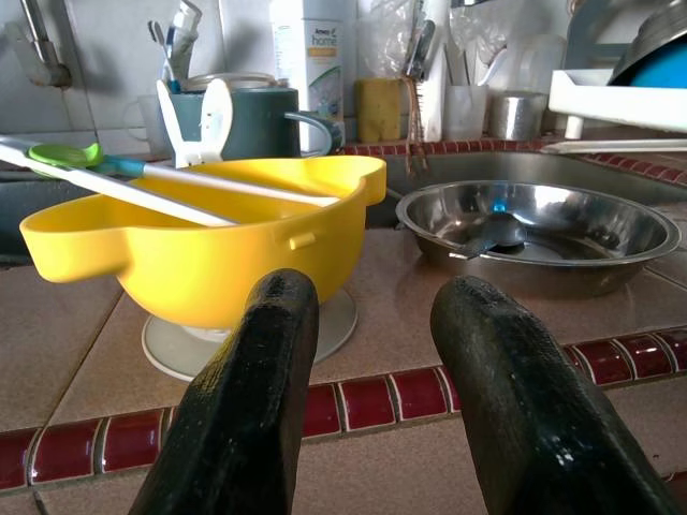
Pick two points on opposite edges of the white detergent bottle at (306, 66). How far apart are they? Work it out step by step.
True span ≈ 8.8 cm
Edges: (276, 67), (341, 66)
Span in pixels = √((341 - 276)² + (67 - 66)²) = 65 px
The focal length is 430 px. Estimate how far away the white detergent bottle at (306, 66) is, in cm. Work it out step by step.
Distance = focal length · true span / span in pixels = 430 · 8.8 / 65 = 58.2 cm
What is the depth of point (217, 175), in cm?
22.9
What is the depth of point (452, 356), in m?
0.089
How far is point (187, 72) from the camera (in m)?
0.571
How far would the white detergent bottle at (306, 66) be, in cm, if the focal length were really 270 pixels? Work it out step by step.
Distance = focal length · true span / span in pixels = 270 · 8.8 / 65 = 36.6 cm
